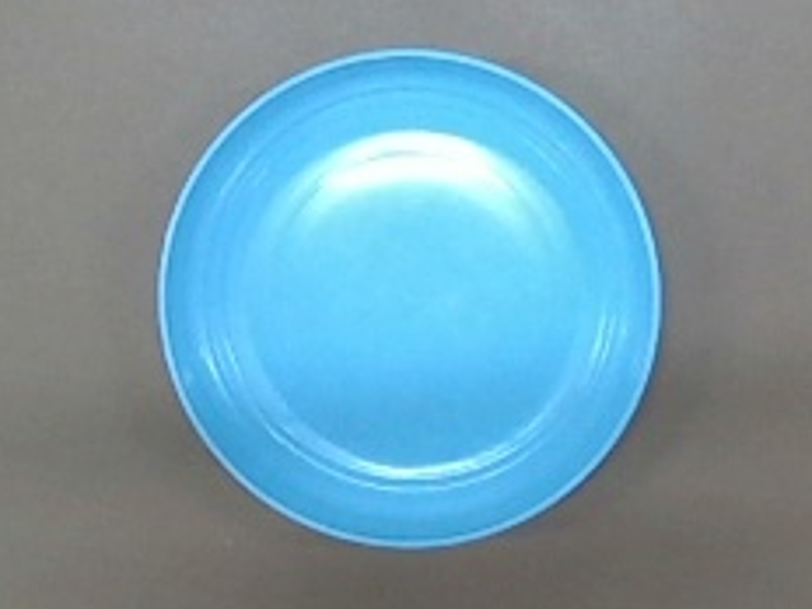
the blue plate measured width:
19.7 cm.
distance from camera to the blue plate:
55.2 cm.
